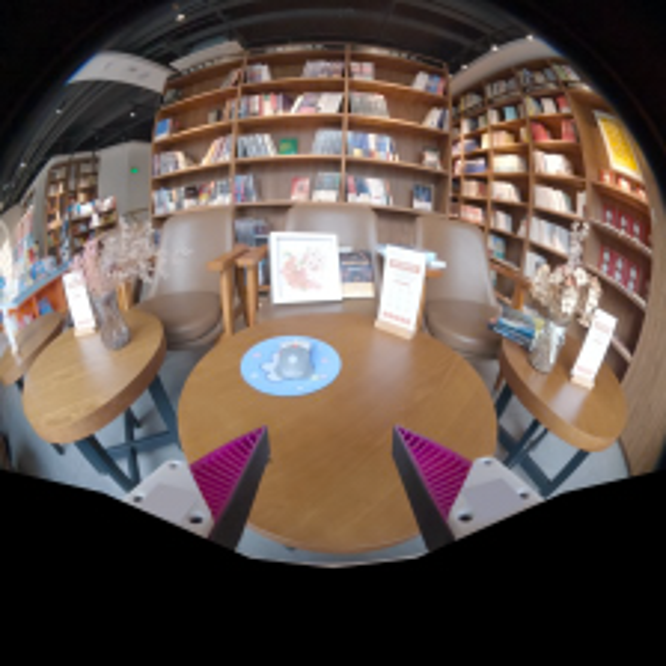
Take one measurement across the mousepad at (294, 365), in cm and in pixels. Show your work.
Real size ≈ 20.0 cm
Opposite edges: (242, 365), (340, 365)
Size in pixels = 340 - 242 = 98 px
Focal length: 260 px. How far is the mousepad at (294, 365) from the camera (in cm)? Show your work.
Depth = focal length · real size / size in pixels = 260 · 20.0 / 98 = 53.1 cm
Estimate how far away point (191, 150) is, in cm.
165.3
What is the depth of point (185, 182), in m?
1.82
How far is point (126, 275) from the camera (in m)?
0.44
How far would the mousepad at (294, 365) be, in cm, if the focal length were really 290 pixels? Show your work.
Depth = focal length · real size / size in pixels = 290 · 20.0 / 98 = 59.2 cm
